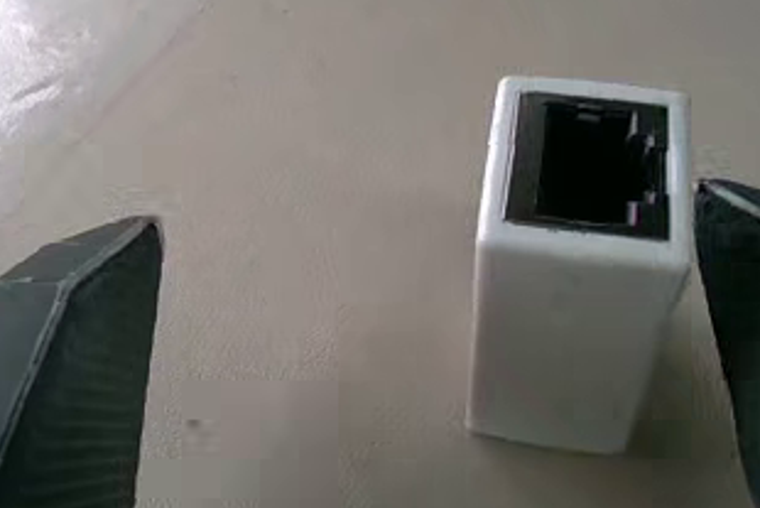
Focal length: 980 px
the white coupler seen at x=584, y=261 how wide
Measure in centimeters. About 1.7 centimetres
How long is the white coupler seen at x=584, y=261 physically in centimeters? About 3.8 centimetres
